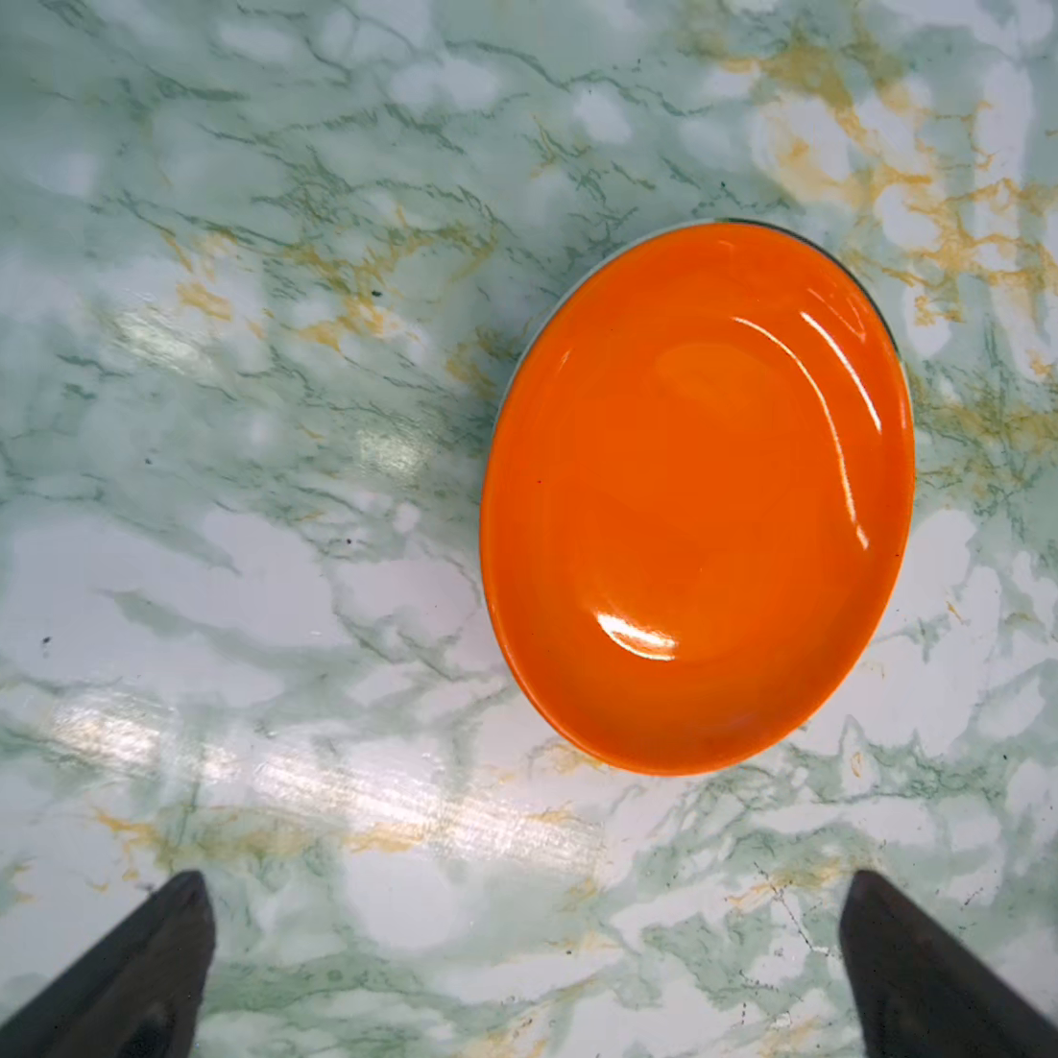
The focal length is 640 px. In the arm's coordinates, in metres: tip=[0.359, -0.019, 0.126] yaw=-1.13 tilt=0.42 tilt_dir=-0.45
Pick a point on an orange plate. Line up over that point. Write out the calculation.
Orange plate: pixel (697, 490)
Going straight down, the gripper lands at: (394, 639)
Error right in the picture ≈ 0.100 m
Error up in the picture ≈ 0.040 m
Picture right, in the arm's axes = (cos(yaw), sin(yaw)) = (cos(-1.13), sin(-1.13)) = (0.427, -0.904)
Picture up, in the arm's axes = (-sin(yaw), cos(yaw)) = (0.904, 0.427)
Move = error right × picture right + error up × picture up = 0.100 × (0.427, -0.904) + 0.040 × (0.904, 0.427) = (0.079, -0.073) m
Target = tip + move = (0.359, -0.019) + (0.079, -0.073) = (0.438, -0.092) m
Length of the move = √(0.079² + (-0.073)²) = 0.108 m
Lined up before moving (within 0.02 m)? 0.108 ≥ 0.02, so no
